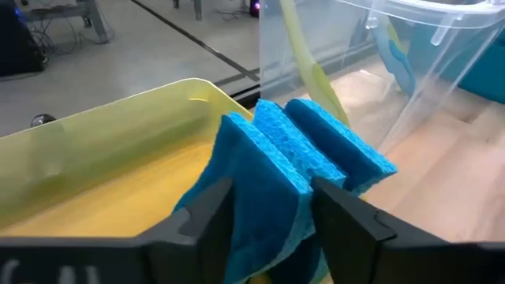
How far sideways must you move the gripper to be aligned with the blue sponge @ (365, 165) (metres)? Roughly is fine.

right 0.04 m

